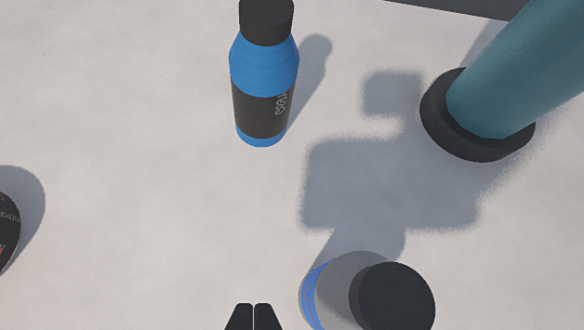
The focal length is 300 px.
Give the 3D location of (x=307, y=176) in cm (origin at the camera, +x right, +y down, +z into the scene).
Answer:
(1.1, 1.0, 25.2)

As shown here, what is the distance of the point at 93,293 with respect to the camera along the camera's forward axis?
19.3 centimetres

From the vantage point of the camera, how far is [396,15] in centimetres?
34.5

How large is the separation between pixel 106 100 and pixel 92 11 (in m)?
0.121

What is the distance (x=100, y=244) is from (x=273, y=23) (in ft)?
0.646

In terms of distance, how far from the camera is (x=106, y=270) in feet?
0.655

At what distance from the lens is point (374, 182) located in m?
0.257

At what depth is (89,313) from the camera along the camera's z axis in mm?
187

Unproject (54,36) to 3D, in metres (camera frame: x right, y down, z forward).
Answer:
(-0.244, -0.131, 0.282)

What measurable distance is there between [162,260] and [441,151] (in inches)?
9.88

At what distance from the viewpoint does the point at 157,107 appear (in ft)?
0.860

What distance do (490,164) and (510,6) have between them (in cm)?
163.6

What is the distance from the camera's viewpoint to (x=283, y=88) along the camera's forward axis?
0.194 meters

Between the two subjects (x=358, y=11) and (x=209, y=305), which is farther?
(x=358, y=11)

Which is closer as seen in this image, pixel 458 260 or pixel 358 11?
pixel 458 260

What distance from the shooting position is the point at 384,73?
1.012 feet

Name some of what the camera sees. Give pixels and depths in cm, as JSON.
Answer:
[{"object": "bottle", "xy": [367, 303], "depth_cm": 11.7}]

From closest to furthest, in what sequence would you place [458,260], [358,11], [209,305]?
1. [209,305]
2. [458,260]
3. [358,11]
